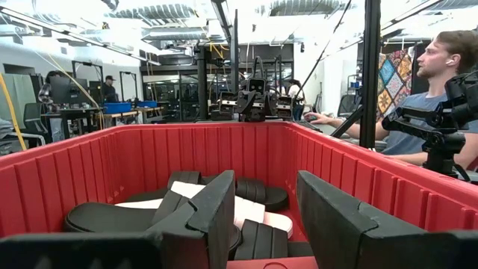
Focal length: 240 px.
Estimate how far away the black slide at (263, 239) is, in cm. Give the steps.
Real size ≈ 6.6 cm
Edges: (243, 239), (287, 239)
Size in pixels = 287 - 243 = 44 px
Depth = focal length · real size / size in pixels = 240 · 6.6 / 44 = 36.0 cm
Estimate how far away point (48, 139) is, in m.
4.328
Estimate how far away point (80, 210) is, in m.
0.363
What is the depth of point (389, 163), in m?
0.230
